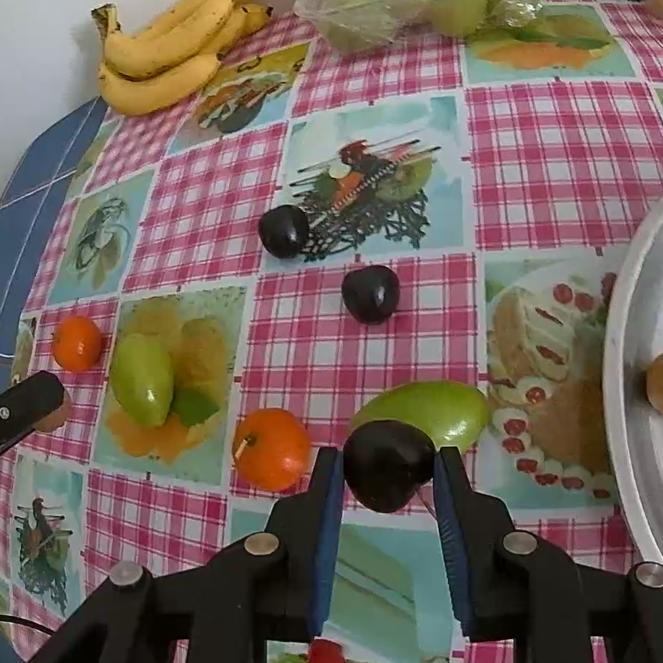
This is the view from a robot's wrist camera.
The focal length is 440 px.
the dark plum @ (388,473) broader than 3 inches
No

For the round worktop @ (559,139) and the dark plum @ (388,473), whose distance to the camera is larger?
The round worktop

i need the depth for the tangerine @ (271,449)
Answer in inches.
7.1 inches

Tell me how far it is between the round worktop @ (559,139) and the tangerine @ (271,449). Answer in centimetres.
22.3 centimetres

